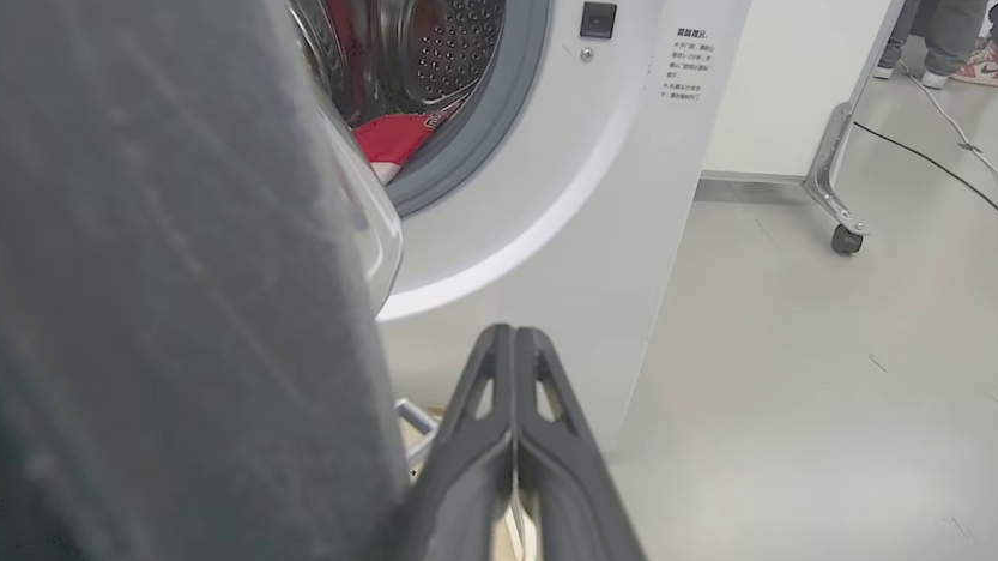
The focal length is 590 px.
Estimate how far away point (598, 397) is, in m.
0.573
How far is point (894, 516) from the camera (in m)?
0.650
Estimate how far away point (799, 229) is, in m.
1.171
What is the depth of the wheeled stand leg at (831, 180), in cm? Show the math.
Real size ≈ 24.8 cm
Edges: (825, 129), (841, 254)
Apparent size = √((841 - 825)² + (254 - 129)²) = 126 px
Distance = focal length · real size / apparent size = 590 · 24.8 / 126 = 116.1 cm
